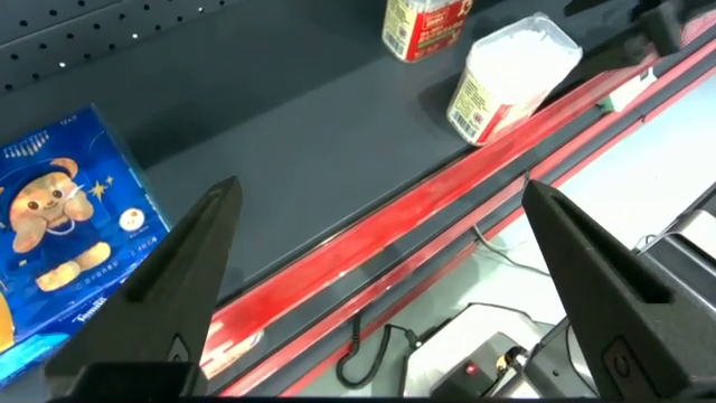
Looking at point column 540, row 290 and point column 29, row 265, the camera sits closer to point column 29, row 265.
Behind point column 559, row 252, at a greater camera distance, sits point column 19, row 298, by 4.9 in.
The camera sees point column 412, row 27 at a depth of 13.9 in.
